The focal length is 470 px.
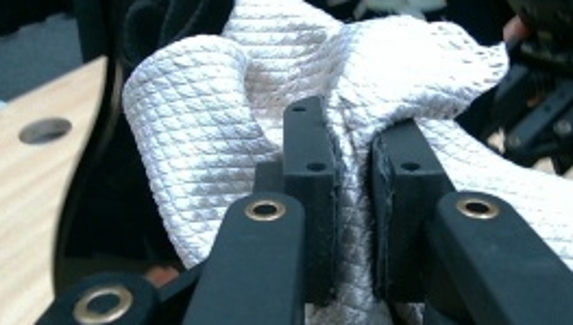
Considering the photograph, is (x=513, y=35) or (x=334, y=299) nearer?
(x=334, y=299)

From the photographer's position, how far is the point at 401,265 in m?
0.084

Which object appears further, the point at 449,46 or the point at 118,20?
the point at 118,20

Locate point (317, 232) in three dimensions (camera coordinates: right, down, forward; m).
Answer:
(0.005, 0.012, 0.083)

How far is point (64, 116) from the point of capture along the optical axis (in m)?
0.505

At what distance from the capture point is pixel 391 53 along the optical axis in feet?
0.337

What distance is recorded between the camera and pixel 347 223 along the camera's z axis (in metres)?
0.093

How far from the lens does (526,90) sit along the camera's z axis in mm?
240

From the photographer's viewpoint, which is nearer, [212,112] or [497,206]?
[497,206]

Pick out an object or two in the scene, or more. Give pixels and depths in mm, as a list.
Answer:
- cloth (327, 107): 100 mm

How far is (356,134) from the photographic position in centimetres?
9.6

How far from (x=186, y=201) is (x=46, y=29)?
2532 millimetres

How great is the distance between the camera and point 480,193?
0.077 meters

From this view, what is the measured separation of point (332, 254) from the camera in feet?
0.281

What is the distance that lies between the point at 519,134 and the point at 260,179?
16.8 cm

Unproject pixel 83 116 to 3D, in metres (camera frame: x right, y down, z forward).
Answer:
(-0.213, -0.048, 0.504)

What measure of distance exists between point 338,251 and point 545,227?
0.044 metres

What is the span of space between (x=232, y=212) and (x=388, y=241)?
29mm
